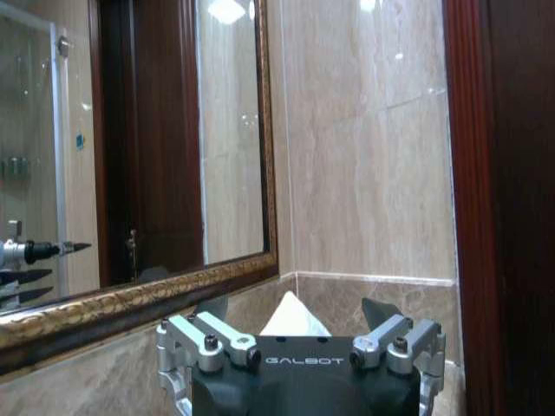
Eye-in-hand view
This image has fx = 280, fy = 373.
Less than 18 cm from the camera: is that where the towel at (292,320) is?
no
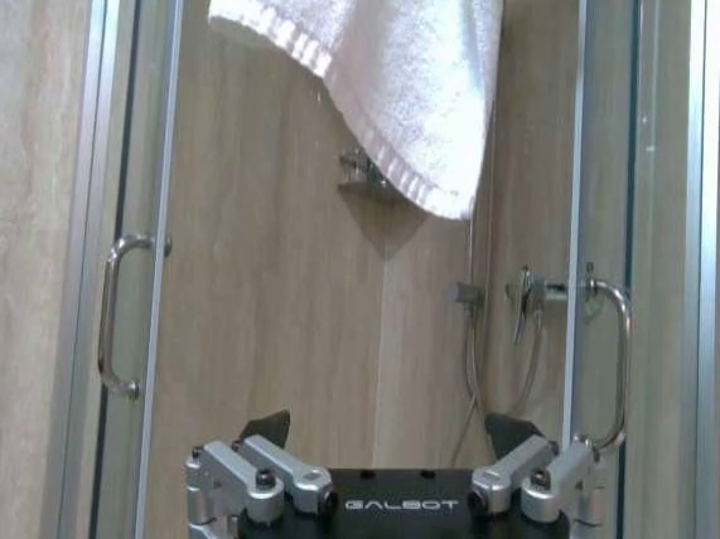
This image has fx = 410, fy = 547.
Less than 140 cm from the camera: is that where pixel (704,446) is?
yes
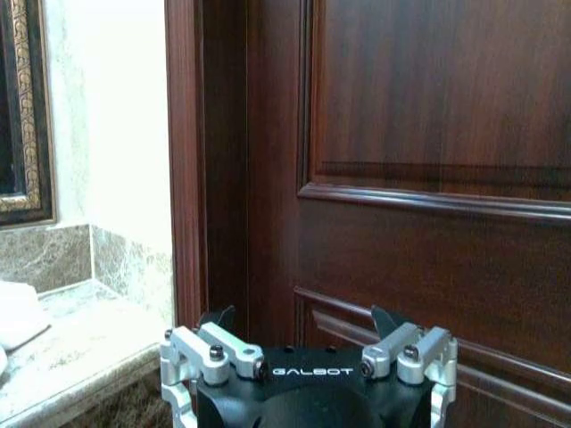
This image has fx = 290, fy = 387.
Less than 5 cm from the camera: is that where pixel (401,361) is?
no
